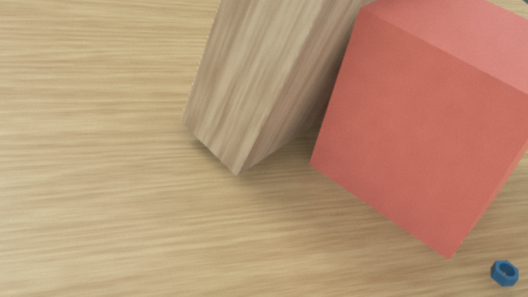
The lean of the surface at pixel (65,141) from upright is 90°.
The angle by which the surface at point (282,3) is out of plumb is 0°.
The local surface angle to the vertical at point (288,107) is 11°.
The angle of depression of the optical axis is 40°.
